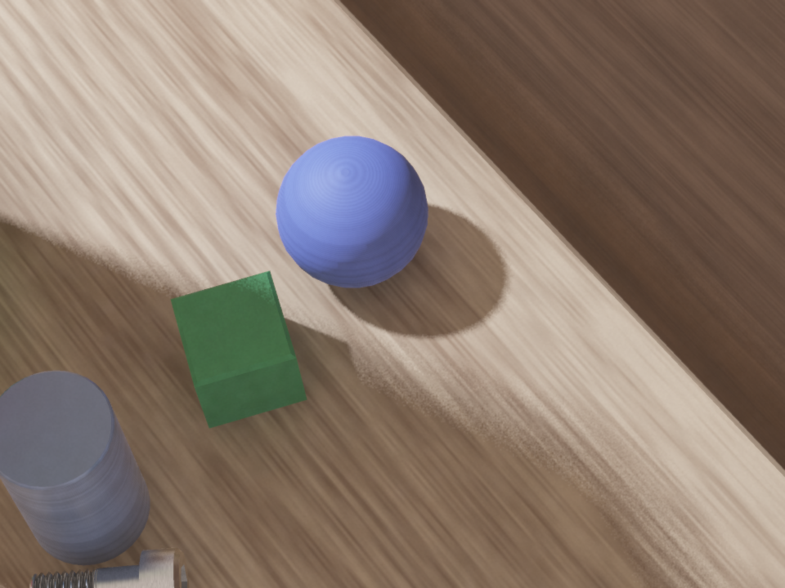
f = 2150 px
dist the ball @ (352, 211) to the cylinder @ (70, 468)?
Answer: ~99 mm.
Determine whether the cylinder @ (70, 468) or pixel (94, 113) is closer to the camera.
Answer: The cylinder @ (70, 468).
Give me the range from the camera to the ball @ (352, 211).
Answer: ~543 mm.
